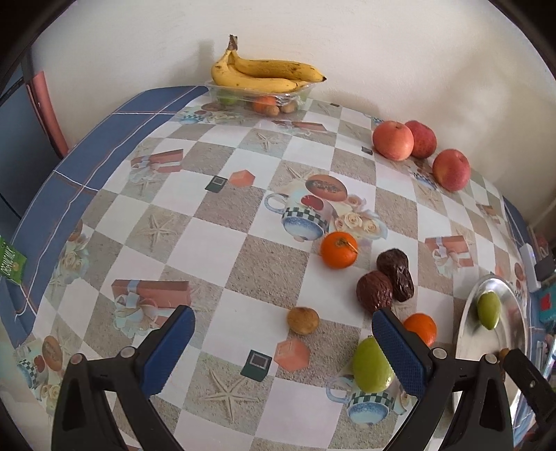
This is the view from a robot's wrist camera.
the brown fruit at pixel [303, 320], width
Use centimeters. Edge to edge, the brown fruit at pixel [303, 320] spans 2.7 cm.
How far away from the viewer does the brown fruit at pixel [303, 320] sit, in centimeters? The brown fruit at pixel [303, 320] is at a depth of 16.1 cm.
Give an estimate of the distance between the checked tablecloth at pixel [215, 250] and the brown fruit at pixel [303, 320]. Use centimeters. distance from the checked tablecloth at pixel [215, 250] to the brown fruit at pixel [303, 320] is roughly 10.8 cm
